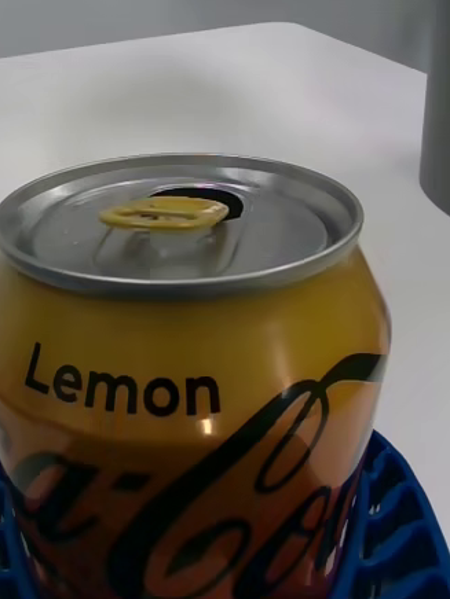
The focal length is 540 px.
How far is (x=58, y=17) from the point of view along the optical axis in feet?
4.580

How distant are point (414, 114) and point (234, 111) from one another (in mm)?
160

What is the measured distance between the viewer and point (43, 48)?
143.2 cm

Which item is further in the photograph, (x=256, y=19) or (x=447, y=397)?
(x=256, y=19)

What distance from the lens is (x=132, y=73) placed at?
2.007 feet

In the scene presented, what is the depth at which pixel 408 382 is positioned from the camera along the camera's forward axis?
232 millimetres

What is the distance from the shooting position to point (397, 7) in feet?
5.662

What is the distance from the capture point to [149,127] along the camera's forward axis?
47.1 cm

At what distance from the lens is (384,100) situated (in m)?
0.501

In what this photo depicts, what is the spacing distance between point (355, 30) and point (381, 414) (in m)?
1.810

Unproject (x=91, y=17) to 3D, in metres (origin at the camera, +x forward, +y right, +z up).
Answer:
(1.426, -0.373, 0.793)

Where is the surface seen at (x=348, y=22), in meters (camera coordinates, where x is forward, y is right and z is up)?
(1.701, 0.404, 0.900)

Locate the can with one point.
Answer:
(179,382)

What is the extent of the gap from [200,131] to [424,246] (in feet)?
0.765

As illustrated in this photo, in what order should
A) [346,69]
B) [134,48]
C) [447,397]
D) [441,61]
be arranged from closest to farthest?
[447,397]
[441,61]
[346,69]
[134,48]

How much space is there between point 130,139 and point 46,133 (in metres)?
0.078

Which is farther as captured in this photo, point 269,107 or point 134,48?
point 134,48

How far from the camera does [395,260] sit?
11.86 inches
